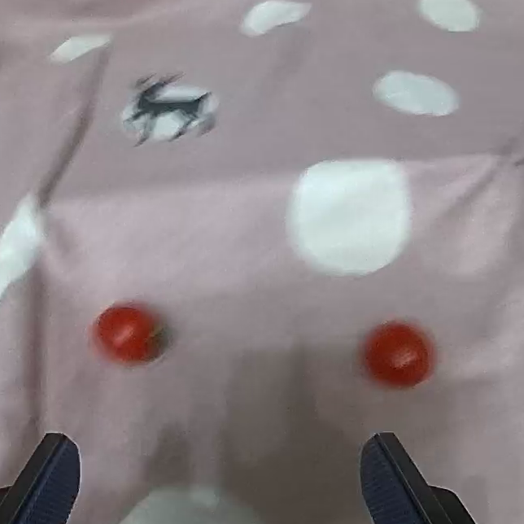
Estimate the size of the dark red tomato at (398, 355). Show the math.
True span ≈ 2.7 cm
Endpoints: (398, 321), (398, 386)
Span in pixels = 386 - 321 = 65 px
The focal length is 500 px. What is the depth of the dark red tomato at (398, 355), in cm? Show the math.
Depth = focal length · true span / span in pixels = 500 · 2.7 / 65 = 20.8 cm
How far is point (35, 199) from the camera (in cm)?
24.7
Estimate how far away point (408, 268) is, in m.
0.250
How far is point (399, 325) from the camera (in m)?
0.202
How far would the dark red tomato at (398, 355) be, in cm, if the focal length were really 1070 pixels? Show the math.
Depth = focal length · true span / span in pixels = 1070 · 2.7 / 65 = 44.4 cm
